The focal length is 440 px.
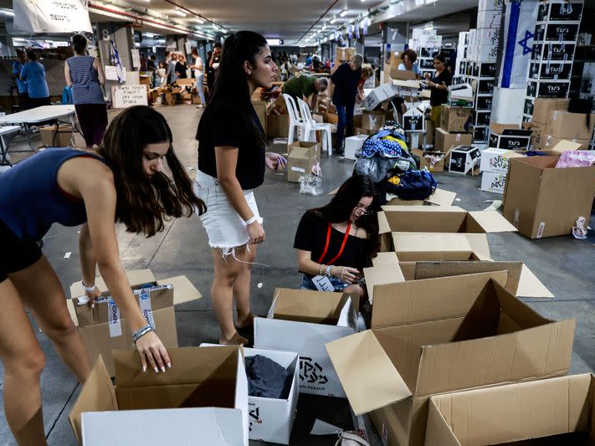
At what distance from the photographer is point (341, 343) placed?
4.79ft

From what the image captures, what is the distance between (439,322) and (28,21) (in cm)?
468

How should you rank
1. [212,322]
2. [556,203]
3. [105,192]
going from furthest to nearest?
[556,203], [212,322], [105,192]

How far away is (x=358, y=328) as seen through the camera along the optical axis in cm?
186

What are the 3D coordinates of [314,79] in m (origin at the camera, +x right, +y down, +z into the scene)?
(0.27, -2.27, 6.94)

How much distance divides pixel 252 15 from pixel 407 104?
1013cm

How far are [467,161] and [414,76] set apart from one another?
3.06 metres

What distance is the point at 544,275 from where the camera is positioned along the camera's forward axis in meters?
2.95

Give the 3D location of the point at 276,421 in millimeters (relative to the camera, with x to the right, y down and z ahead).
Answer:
(-76, 721, 1600)

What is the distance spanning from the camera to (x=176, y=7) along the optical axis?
41.2 ft

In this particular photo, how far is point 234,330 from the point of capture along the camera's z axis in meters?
2.13

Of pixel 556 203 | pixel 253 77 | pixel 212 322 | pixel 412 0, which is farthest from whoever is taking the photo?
pixel 412 0

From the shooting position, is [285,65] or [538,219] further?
[285,65]

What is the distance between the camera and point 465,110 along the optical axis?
20.3 ft

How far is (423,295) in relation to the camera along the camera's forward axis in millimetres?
1575

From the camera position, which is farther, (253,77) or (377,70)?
(377,70)

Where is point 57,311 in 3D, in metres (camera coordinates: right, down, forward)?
(-0.81, 0.30, 1.50)

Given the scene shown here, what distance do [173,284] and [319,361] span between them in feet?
3.28

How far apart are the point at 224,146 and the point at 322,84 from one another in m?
5.92

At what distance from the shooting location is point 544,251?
3.32 metres

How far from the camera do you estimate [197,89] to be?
1261 cm

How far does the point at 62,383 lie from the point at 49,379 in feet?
0.26

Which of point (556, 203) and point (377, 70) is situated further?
point (377, 70)
